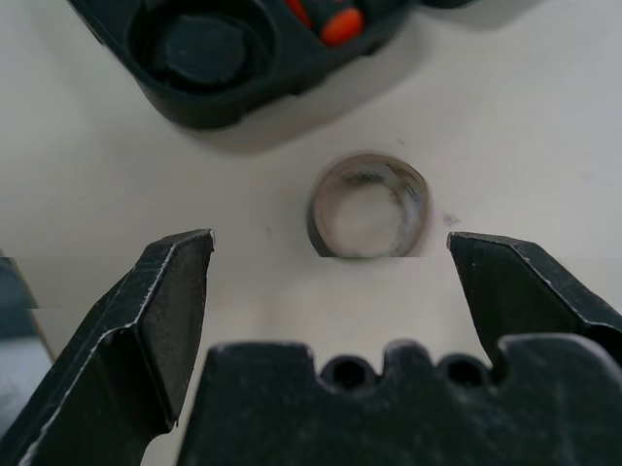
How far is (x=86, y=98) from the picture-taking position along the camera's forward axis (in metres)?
0.161

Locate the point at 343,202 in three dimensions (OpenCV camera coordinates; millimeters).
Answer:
(15, -12, 159)

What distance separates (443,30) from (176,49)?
0.438 feet

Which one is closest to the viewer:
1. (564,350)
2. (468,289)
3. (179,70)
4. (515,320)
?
(564,350)

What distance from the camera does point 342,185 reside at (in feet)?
0.523

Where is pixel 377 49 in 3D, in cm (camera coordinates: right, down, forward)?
(3.4, -8.8, 18.6)

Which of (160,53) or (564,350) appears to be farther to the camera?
(160,53)

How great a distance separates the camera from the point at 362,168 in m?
0.162

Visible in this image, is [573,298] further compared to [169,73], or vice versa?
[169,73]

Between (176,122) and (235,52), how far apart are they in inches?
1.47

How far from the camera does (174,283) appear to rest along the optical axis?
0.072 m

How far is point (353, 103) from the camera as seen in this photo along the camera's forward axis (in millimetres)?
178

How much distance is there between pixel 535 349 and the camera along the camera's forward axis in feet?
0.173

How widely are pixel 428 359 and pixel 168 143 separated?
0.459ft

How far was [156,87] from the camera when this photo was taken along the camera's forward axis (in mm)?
144

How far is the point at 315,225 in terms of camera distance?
0.158 m

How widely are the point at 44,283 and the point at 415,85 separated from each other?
18.0 cm

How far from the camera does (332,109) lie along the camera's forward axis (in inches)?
6.93

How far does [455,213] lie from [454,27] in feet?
0.335

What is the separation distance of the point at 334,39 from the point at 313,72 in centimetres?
2.0

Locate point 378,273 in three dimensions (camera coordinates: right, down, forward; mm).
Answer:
(29, 17, 157)

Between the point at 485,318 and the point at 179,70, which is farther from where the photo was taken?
the point at 179,70

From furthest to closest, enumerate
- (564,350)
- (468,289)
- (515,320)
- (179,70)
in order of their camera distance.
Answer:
(179,70) > (468,289) > (515,320) > (564,350)
